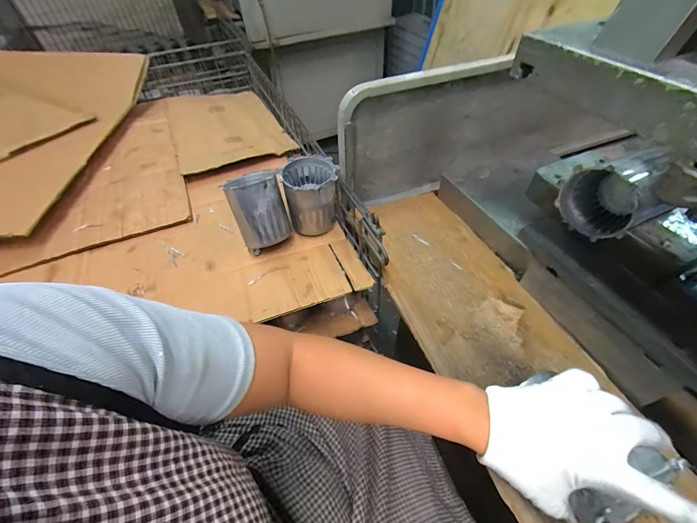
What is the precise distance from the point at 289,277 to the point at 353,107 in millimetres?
300

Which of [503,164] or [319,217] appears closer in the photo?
[319,217]

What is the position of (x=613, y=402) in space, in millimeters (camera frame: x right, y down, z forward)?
(235, 125, 287)

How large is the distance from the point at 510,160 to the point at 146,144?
0.897 m

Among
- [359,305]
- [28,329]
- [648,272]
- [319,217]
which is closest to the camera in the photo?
[28,329]

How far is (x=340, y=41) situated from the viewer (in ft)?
6.632

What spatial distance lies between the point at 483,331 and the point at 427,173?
1.359 ft

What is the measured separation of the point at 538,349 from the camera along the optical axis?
449 millimetres

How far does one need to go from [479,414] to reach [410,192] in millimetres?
535

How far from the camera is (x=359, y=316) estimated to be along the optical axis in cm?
64.7

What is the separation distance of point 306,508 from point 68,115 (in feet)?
3.256

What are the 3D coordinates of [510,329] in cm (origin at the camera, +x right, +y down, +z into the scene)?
(23.9, 10.1, 47.8)

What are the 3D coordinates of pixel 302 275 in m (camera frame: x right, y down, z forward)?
(-0.079, 0.024, 0.552)

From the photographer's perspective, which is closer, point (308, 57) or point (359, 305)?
point (359, 305)

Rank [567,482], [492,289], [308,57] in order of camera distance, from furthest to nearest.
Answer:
1. [308,57]
2. [492,289]
3. [567,482]

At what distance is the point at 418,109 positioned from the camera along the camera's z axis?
0.605 metres

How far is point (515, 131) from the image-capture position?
0.721m

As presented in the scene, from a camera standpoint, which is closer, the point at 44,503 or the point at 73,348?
the point at 44,503

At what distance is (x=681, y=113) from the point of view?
23.8 cm

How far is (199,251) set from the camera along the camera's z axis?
60.9 cm

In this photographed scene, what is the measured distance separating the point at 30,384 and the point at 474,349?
452mm

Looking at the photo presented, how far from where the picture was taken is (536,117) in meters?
0.700

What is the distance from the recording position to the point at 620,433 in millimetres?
267
